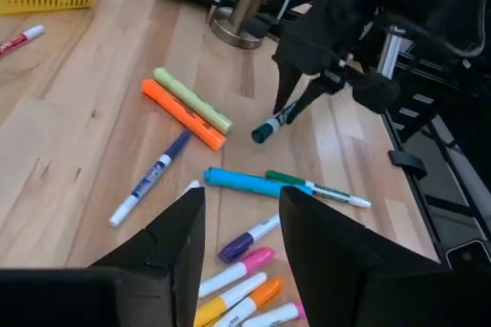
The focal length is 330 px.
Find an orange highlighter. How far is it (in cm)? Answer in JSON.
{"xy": [155, 91], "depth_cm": 39.1}
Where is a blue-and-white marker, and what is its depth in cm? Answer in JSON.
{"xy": [150, 178], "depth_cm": 31.7}
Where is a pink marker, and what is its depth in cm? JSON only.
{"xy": [259, 256], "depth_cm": 30.1}
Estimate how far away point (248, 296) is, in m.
0.277
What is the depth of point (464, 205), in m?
2.007
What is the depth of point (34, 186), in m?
0.284
